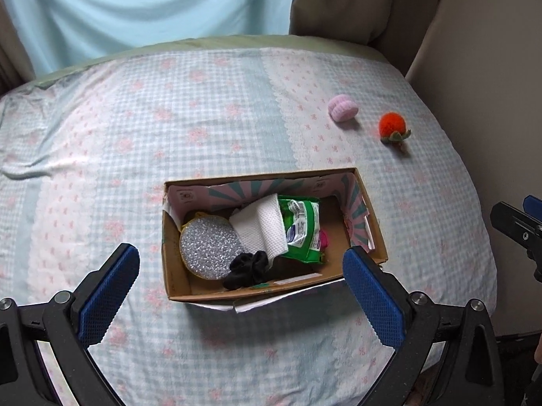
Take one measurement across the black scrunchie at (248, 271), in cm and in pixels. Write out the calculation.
True span ~ 6.2 cm
Edge pixels: (228, 273), (269, 265)
Apparent span = sqrt((269 - 228)**2 + (273 - 265)**2) = 42 px
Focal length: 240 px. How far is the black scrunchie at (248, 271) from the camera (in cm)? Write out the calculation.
Depth = focal length * true span / apparent span = 240 * 6.2 / 42 = 35.4 cm
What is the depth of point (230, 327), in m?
0.335
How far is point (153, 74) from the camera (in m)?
0.625
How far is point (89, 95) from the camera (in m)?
0.588
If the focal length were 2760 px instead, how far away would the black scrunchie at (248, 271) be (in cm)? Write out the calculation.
Depth = focal length * true span / apparent span = 2760 * 6.2 / 42 = 407.4 cm
